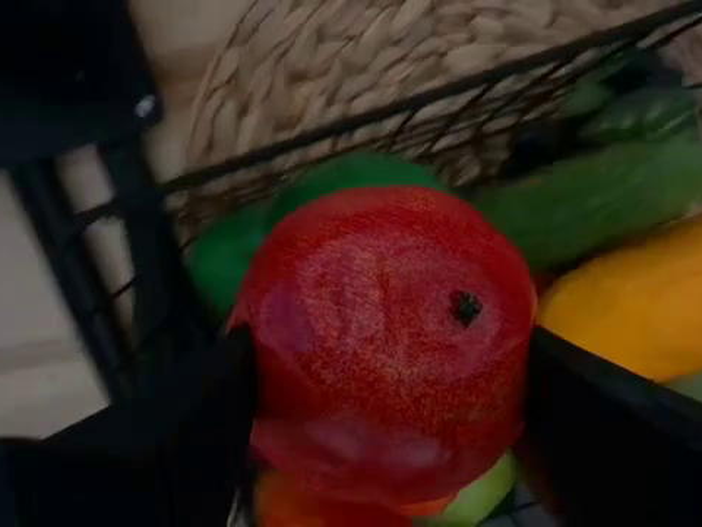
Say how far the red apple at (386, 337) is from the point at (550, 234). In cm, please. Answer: ~12.6 centimeters
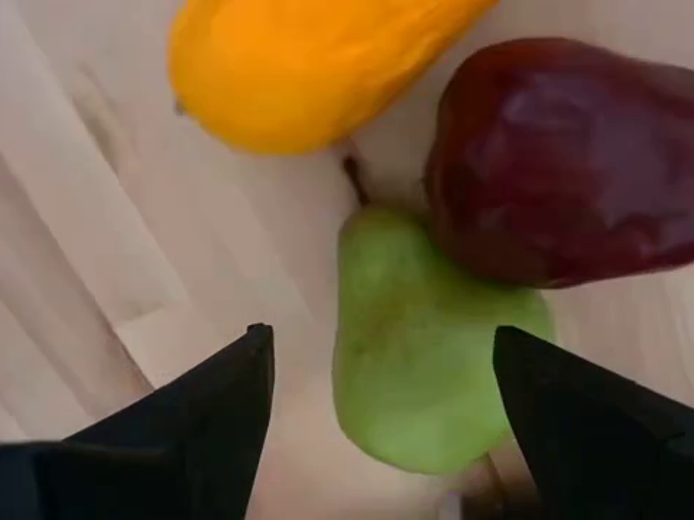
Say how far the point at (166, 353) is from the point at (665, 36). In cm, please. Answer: ~22.9 centimeters
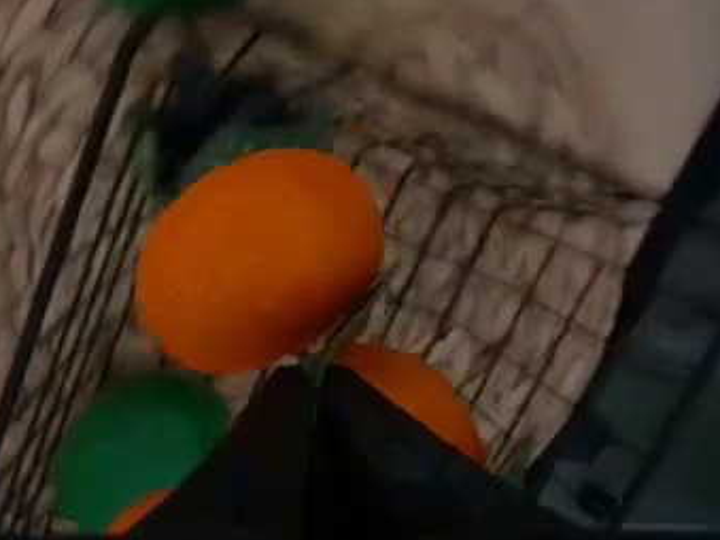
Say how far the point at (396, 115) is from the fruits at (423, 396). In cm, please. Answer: ~22.8 centimeters
